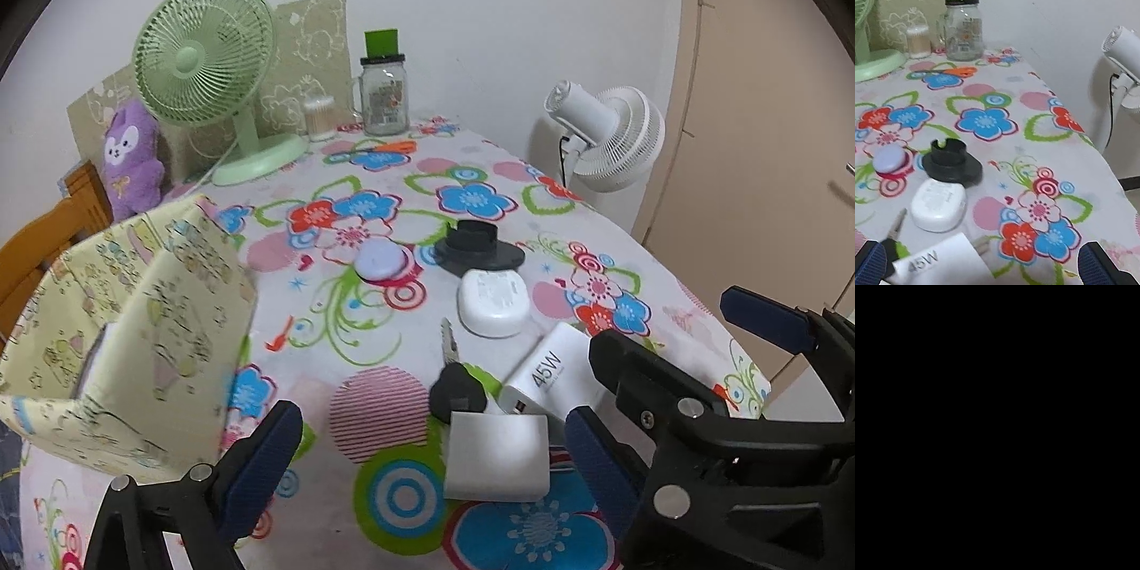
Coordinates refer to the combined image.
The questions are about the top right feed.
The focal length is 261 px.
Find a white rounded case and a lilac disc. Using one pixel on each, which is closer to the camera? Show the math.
White rounded case: pixel (938, 205), depth ≈ 21.1 cm
Lilac disc: pixel (889, 159), depth ≈ 27.3 cm
Comparison: 21.1 < 27.3
Closer to the camera: white rounded case
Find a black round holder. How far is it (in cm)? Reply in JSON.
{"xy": [951, 165], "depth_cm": 24.7}
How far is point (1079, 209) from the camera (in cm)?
22.7
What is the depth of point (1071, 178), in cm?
25.8
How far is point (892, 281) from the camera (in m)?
0.18
